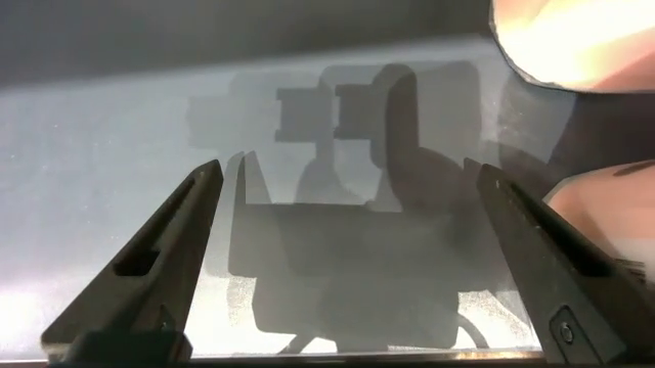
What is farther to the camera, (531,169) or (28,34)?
(28,34)

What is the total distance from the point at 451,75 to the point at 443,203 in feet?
0.20

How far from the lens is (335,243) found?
152mm

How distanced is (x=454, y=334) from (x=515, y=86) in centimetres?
11.3

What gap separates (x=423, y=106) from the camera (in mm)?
154

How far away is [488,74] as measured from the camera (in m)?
0.15

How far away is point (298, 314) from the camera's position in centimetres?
15.0

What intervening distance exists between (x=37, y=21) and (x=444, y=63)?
0.21m

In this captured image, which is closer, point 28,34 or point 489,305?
point 489,305

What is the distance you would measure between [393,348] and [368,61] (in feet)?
0.42

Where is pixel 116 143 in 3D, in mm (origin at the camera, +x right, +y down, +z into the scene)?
(-105, -24, 167)

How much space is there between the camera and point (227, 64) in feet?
0.54

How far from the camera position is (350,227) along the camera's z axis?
0.499ft

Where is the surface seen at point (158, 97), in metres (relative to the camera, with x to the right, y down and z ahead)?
(-0.084, -0.047, 0.167)

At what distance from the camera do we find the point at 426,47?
0.16 meters

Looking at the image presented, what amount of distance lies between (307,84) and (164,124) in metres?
0.07

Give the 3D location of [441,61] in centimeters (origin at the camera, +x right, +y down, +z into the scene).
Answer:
(5.3, -6.0, 15.5)

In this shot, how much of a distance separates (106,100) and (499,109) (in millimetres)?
191

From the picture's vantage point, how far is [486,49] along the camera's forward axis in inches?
6.03

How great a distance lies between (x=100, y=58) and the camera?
0.17 metres
